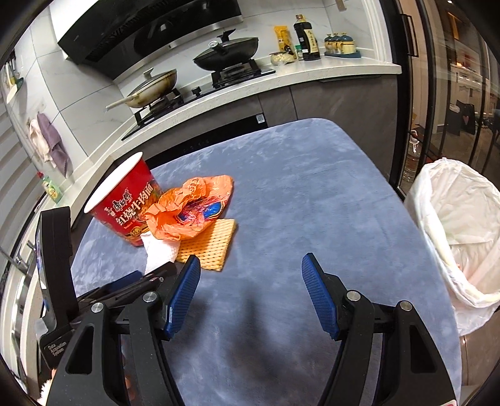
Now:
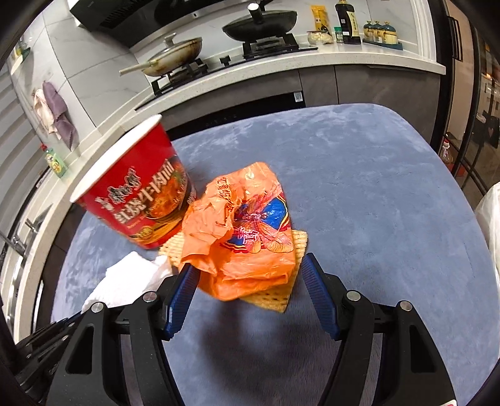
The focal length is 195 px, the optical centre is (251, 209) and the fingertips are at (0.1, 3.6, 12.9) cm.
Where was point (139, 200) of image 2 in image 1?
[132, 209]
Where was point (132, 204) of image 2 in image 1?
[127, 212]
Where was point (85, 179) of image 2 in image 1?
[93, 196]
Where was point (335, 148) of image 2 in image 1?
[268, 162]
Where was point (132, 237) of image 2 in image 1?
[127, 236]
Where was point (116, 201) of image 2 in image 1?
[117, 210]
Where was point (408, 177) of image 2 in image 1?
[323, 174]
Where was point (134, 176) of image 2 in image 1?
[128, 193]
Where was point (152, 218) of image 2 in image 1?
[140, 221]
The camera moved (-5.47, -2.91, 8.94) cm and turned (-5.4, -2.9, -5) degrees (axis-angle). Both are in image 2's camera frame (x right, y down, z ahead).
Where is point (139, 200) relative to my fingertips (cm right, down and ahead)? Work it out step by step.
In image 1: (132, 209)
Lens distortion: too large to triangulate
Depth ≈ 15.1 cm
Right of the camera ≈ -9.8 cm
Down from the camera ≈ -0.8 cm
From the fingertips = (right, down, depth) − fingertips = (-9.8, -0.8, 15.1) − (0.1, 3.6, 12.9) = (-9.9, -4.4, 2.2) cm
Between the fingers? no
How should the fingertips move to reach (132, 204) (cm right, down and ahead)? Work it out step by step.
In image 1: (127, 212)
Lens distortion: too large to triangulate
Depth ≈ 14.8 cm
Right of the camera ≈ -10.4 cm
Down from the camera ≈ -0.5 cm
From the fingertips = (right, down, depth) − fingertips = (-10.4, -0.5, 14.8) − (0.1, 3.6, 12.9) = (-10.5, -4.1, 1.9) cm
Between the fingers? no
